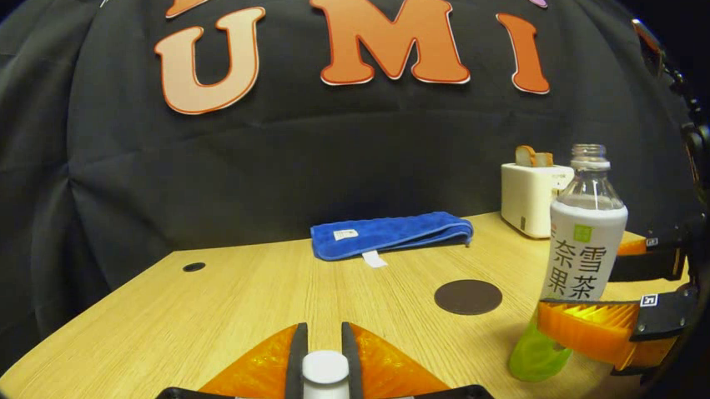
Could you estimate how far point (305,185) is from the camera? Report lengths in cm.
63.6 cm.
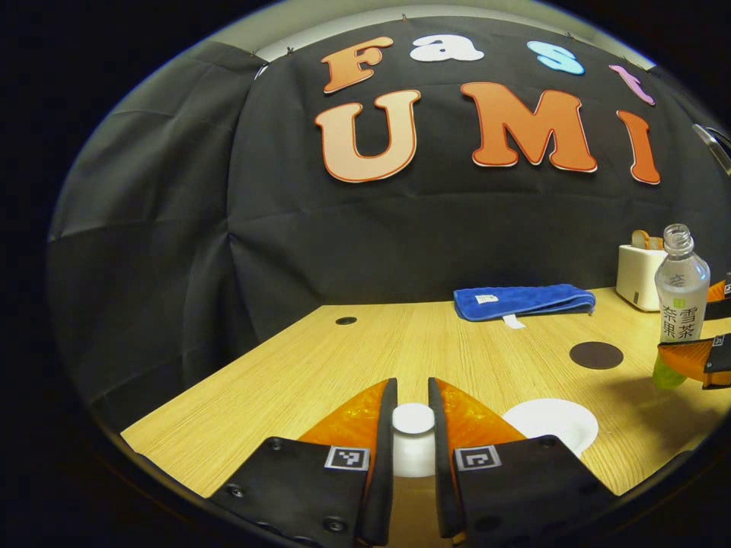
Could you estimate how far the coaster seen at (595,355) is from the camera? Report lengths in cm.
22.8 cm.
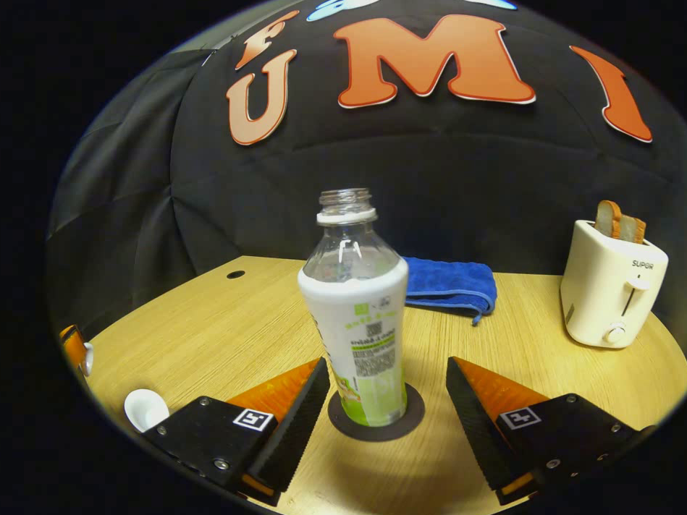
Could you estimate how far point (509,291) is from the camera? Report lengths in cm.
32.3 cm.
